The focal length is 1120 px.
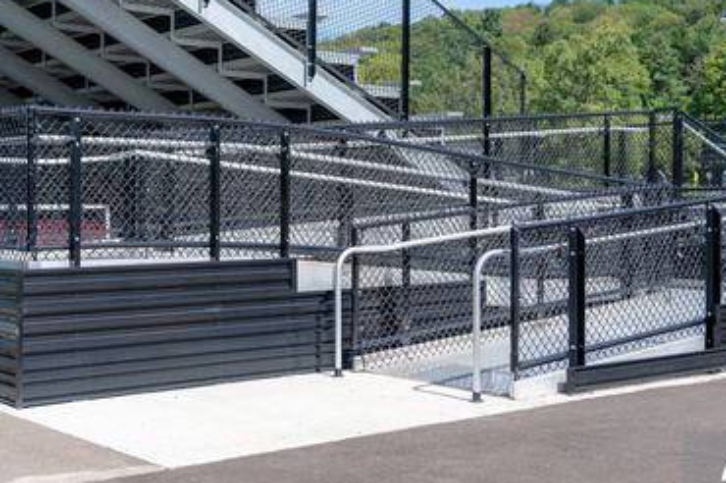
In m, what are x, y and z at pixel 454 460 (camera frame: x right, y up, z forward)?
(0.50, -1.20, 6.17)

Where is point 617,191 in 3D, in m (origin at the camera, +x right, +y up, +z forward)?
(2.38, 0.47, 10.41)

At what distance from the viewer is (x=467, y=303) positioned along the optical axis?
10.4 m

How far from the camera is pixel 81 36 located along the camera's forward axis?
1530 centimetres

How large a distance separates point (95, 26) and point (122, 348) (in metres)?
7.57

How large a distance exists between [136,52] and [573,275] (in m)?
8.64

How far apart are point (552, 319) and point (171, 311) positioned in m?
3.14

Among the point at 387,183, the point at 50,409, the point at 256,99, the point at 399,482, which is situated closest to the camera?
the point at 399,482

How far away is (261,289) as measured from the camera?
8911 mm

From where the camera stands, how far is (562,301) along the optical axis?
9.27 meters

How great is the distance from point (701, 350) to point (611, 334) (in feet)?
2.64

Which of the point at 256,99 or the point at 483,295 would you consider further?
the point at 256,99

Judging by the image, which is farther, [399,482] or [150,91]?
[150,91]

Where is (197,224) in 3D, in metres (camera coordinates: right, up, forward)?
(-1.50, 0.15, 10.15)

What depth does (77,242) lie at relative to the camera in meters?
7.96

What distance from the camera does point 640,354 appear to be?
29.3ft

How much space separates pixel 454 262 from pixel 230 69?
16.5ft

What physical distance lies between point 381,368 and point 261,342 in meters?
1.17

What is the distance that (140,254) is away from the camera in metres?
8.78

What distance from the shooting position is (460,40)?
564 inches

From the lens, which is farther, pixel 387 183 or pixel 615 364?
pixel 387 183

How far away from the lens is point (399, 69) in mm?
14688

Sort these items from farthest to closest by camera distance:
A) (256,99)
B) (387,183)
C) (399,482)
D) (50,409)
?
(256,99) > (387,183) > (50,409) > (399,482)
